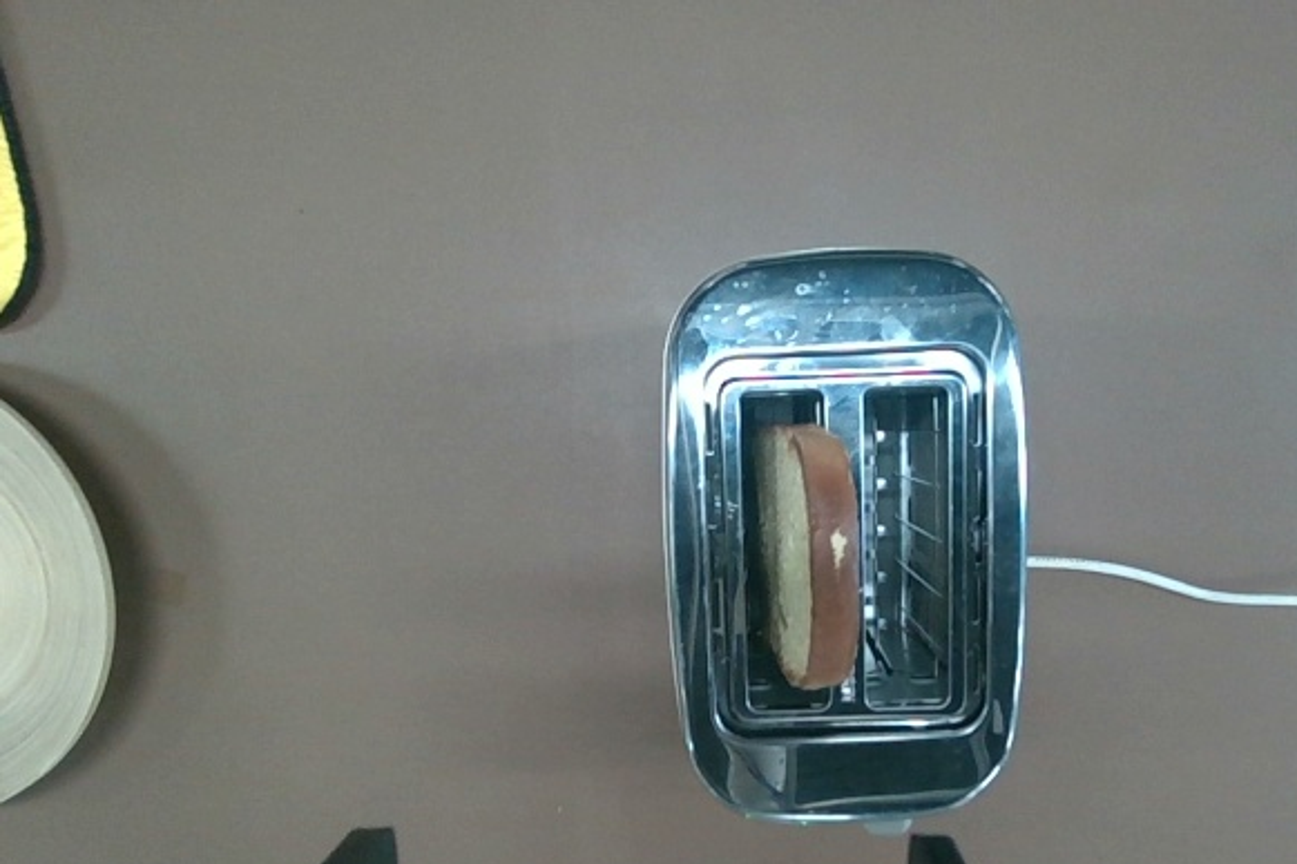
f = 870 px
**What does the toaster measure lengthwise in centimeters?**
Approximately 24.6 cm

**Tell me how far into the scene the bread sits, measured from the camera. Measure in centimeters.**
Approximately 31.7 cm

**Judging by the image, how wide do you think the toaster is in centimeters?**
Approximately 15.3 cm

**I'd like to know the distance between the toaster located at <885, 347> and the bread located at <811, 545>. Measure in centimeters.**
Approximately 9.6 cm

